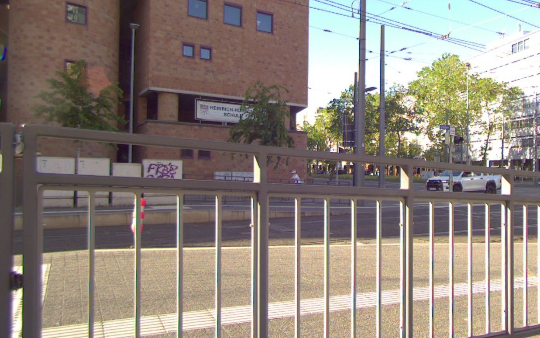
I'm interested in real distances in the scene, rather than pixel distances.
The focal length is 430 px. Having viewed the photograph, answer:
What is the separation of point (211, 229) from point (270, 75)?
2476 centimetres

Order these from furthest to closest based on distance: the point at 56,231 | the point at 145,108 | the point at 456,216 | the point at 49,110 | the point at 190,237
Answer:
the point at 145,108 → the point at 49,110 → the point at 456,216 → the point at 56,231 → the point at 190,237

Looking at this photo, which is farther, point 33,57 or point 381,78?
point 381,78

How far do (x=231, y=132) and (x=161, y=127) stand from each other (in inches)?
225

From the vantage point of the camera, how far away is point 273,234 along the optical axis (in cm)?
900

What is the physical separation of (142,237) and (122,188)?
5.51 metres

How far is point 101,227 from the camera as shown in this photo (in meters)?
10.2

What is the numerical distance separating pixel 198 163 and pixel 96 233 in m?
21.5

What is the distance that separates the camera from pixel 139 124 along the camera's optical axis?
101 feet

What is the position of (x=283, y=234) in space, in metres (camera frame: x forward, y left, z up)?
(8.98, -0.31, -1.30)

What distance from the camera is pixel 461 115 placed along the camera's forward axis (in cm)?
6065

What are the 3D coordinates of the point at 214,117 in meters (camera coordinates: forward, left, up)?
(31.20, 3.88, 3.50)

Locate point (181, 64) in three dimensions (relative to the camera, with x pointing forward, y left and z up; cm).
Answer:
(3000, 590, 676)

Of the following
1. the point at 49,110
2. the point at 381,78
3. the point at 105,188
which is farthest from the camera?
the point at 381,78

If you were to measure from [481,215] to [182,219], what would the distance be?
346 inches

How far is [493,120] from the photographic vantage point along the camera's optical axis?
202 feet

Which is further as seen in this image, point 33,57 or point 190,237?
point 33,57

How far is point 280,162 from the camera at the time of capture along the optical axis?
33510mm

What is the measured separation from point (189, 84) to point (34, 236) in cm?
2246

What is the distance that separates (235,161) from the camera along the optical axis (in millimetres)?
31798

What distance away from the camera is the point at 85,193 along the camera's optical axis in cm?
1309

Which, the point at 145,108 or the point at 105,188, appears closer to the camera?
the point at 105,188

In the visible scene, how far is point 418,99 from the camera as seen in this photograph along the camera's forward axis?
2341 inches
